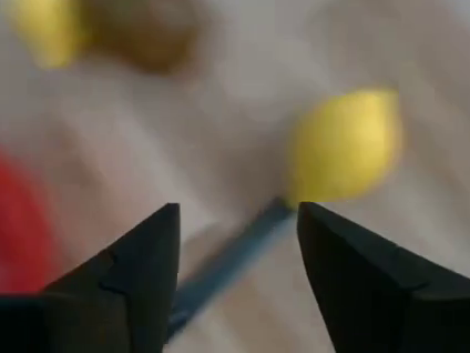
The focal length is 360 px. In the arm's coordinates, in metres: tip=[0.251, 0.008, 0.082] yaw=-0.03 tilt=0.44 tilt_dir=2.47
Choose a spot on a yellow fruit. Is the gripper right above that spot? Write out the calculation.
Yellow fruit: pixel (345, 147)
Spot straight below the gripper: (288, 174)
Offset right in the image ≈ 0.027 m
Offset up in the image ≈ 0.018 m
Image right, in the arm's axes = (cos(yaw), sin(yaw)) = (cos(-0.03), sin(-0.03)) = (1.000, -0.030)
Image up, in the arm's axes = (-sin(yaw), cos(yaw)) = (0.030, 1.000)
Move = offset right × image right + offset up × image up = 0.027 × (1.000, -0.030) + 0.018 × (0.030, 1.000) = (0.028, 0.017) m
Target = tip + move = (0.251, 0.008) + (0.028, 0.017) = (0.279, 0.025) m
Length of the move = √(0.028² + 0.017²) = 0.033 m
Lined up (within 0.02 m)? 0.033 ≥ 0.02, so no
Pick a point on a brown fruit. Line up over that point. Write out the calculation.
Brown fruit: pixel (141, 7)
Spot straight below the gripper: (288, 174)
Offset right in the image ≈ -0.060 m
Offset up in the image ≈ 0.078 m
Image right, in the arm's axes = (cos(yaw), sin(yaw)) = (cos(-0.03), sin(-0.03)) = (1.000, -0.030)
Image up, in the arm's axes = (-sin(yaw), cos(yaw)) = (0.030, 1.000)
Move = offset right × image right + offset up × image up = -0.060 × (1.000, -0.030) + 0.078 × (0.030, 1.000) = (-0.058, 0.080) m
Target = tip + move = (0.251, 0.008) + (-0.058, 0.080) = (0.193, 0.088) m
Length of the move = √((-0.058)² + 0.080²) = 0.099 m
Already lined up (within 0.02 m)? 0.099 ≥ 0.02, so no
